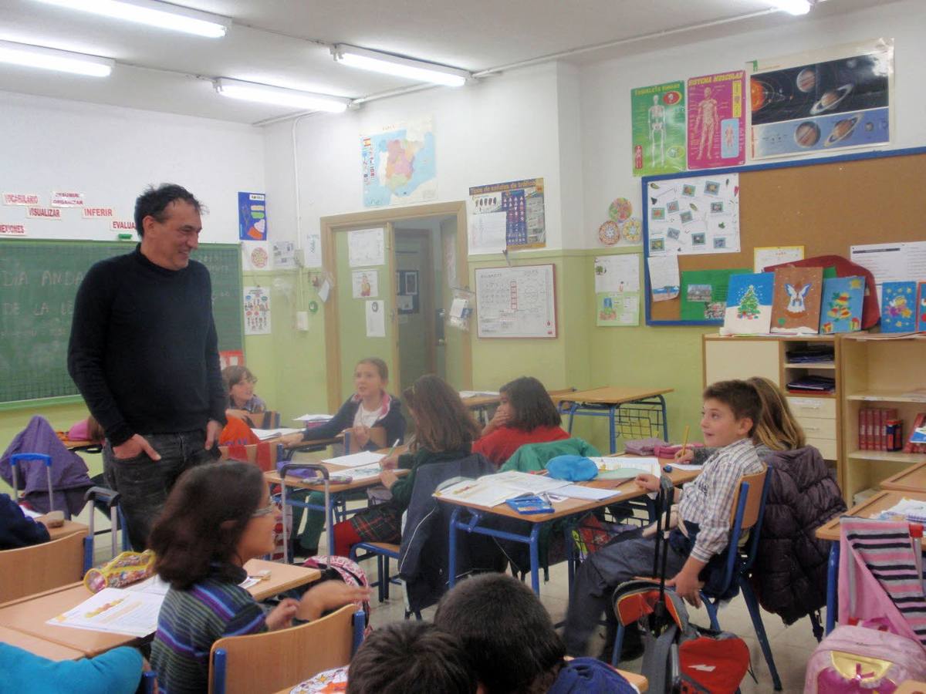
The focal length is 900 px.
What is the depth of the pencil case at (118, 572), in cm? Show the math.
Endpoints: (83, 584), (153, 557)
Actual span ≈ 20.1 cm
Span in pixels = √((153 - 83)² + (584 - 557)²) = 75 px
Depth = focal length × actual span / span in pixels = 900 × 20.1 / 75 = 241.2 cm
